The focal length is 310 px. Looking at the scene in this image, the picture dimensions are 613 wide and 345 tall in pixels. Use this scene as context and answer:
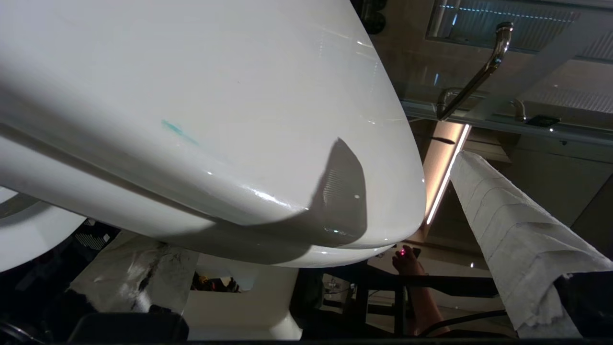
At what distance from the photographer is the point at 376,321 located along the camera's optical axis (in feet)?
1.276

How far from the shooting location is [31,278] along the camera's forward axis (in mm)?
479

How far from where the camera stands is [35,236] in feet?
0.958

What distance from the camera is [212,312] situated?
36.6cm

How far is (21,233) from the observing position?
0.925ft

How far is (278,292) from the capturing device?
0.361 metres

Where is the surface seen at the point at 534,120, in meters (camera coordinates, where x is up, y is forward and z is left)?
(0.185, 0.985, -0.718)

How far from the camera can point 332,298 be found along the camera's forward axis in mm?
389

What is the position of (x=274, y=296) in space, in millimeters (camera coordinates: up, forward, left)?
(-136, 359, 40)

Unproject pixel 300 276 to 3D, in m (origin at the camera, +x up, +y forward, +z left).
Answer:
(-0.118, 0.374, 0.010)

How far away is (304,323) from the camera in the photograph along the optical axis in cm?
35.1

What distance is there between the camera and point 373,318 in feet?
1.289
